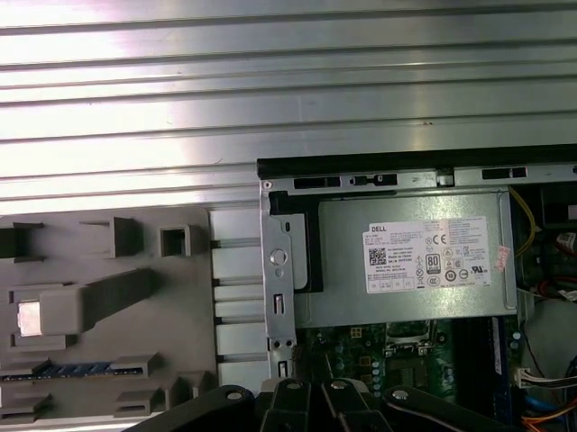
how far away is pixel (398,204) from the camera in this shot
about 21.8 cm
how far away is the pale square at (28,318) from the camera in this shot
about 35.0 cm
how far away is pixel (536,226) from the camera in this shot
about 29.2 cm
